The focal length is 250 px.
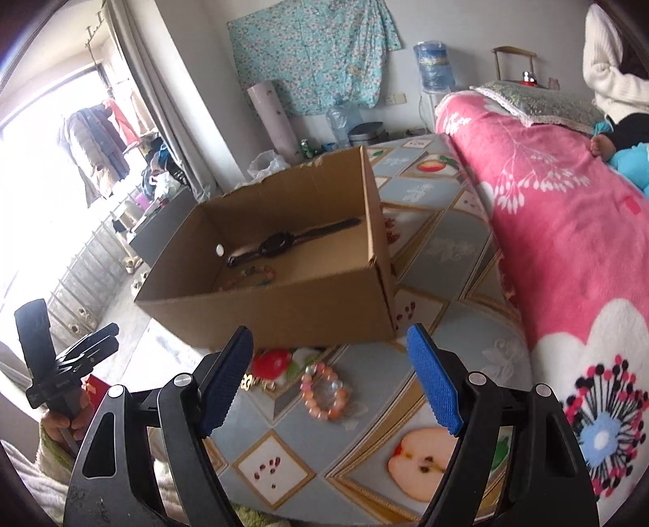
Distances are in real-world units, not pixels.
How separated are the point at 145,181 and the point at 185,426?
7.375 feet

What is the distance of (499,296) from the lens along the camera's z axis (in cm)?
19.7

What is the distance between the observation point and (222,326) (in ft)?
0.715

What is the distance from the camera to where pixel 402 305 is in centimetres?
22.7

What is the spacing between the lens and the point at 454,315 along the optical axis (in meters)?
0.198

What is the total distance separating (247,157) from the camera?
1.741 meters

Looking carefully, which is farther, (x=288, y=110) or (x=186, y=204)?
(x=288, y=110)

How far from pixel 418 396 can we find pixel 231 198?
1.158 feet

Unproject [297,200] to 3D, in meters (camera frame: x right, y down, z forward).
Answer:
(-0.049, -0.094, 0.349)

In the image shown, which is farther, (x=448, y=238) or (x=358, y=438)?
(x=448, y=238)

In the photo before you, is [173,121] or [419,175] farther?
[173,121]

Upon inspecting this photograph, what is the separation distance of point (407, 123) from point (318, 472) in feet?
7.218

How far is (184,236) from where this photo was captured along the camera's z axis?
0.321 meters

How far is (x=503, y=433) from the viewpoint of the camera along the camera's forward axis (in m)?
0.118

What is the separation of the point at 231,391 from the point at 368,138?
5.673 ft

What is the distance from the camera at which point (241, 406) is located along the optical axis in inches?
7.85

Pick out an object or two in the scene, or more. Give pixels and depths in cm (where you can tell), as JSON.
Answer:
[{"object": "black wristwatch", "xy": [279, 243], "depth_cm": 35.3}, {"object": "open cardboard box", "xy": [284, 307], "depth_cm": 18.4}, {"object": "pink bead bracelet", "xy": [324, 391]}, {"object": "multicoloured bead bracelet", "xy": [251, 277]}, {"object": "pink flowered blanket", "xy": [568, 243]}]

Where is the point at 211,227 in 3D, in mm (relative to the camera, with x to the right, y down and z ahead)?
(-197, -64, 376)
